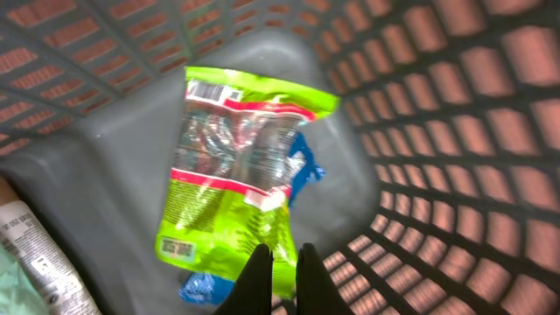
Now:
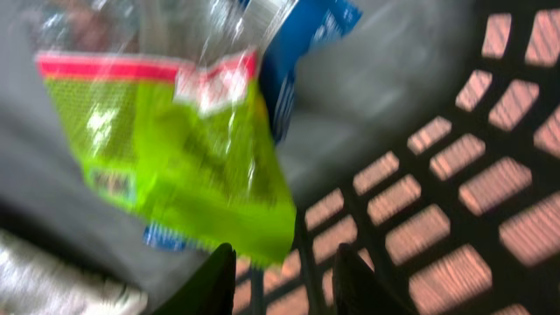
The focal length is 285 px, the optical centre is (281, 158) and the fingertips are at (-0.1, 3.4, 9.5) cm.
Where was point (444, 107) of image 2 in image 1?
[365, 229]
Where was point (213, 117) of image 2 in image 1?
[264, 213]
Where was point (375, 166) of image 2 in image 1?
[331, 257]
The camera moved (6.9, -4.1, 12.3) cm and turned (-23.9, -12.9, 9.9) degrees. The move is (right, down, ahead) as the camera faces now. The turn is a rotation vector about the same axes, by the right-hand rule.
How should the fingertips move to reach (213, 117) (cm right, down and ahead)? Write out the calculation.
In image 1: (264, 213)
Lens distortion: small
Corrected for the turn = (264, 213) rotated by (23.9, 12.9, -9.9) degrees = (329, 89)
Disparity in x = 329 - 213 = 116 px
Pixels from centre = 329 - 281 = 48 px
Depth = (focal length * move right - pixels from centre * move ahead) / disparity = (285 * 6.9 - 48 * 12.3) / 116 = (1966.5 - 590.4) / 116 = 1376.1 / 116 = 11.9 cm
Right of the camera = (x - centre x) * depth / focal length = (213 - 281) * 11.9 / 285 = -2.8 cm
Down from the camera = (y - centre y) * depth / focal length = (117 - 158) * 11.9 / 285 = -1.7 cm
From the fingertips = (right, down, depth) - fingertips = (-2.8, -1.7, 11.9) - (-0.1, 3.4, 9.5) = (-2.7, -5.1, 2.4) cm
Between the fingers? no
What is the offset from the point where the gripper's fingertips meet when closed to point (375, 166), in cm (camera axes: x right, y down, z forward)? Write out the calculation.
In image 1: (331, 257)
Lens distortion: small
Corrected for the turn = (331, 257) rotated by (23.9, 12.9, -9.9) degrees = (404, 121)
Disparity in y = 121 - 166 = -45 px
Pixels from centre = 121 - 158 = -37 px
Depth = (focal length * move down - pixels from centre * move ahead) / disparity = (285 * (-4.1) - (-37) * 12.3) / (-45) = (-1168.5 - (-455.1)) / (-45) = -713.4 / (-45) = 15.9 cm
Right of the camera = (x - centre x) * depth / focal length = (375 - 281) * 15.9 / 285 = 5.2 cm
Down from the camera = (y - centre y) * depth / focal length = (166 - 158) * 15.9 / 285 = 0.4 cm
From the fingertips = (right, down, depth) - fingertips = (5.2, 0.4, 15.9) - (-0.1, 3.4, 9.5) = (5.3, -3.0, 6.4) cm
Between the fingers? no
